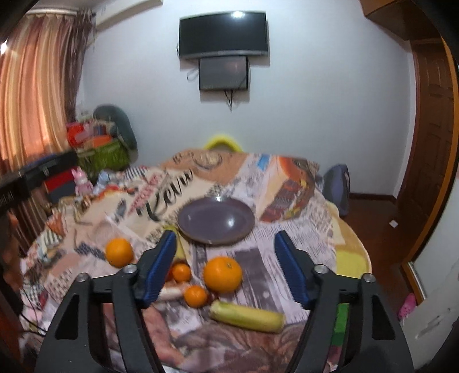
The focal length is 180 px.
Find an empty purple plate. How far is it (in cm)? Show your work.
Pixel: (216, 221)
Edge pixels: (177, 223), (255, 219)
Size in the image = sqrt((255 - 177)^2 + (223 - 219)^2) = 78 px
Physical size ≈ 18.8 cm
Distance from the camera = focal length * physical size / size in the image = 180 * 18.8 / 78 = 43.4 cm
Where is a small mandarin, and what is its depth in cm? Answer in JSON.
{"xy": [195, 296], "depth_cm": 22.9}
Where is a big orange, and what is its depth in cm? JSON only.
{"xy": [223, 274], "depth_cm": 25.4}
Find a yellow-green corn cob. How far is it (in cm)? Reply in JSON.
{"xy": [247, 316], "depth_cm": 20.1}
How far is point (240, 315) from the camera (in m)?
0.202
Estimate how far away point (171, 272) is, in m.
0.280
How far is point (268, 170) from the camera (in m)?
0.668
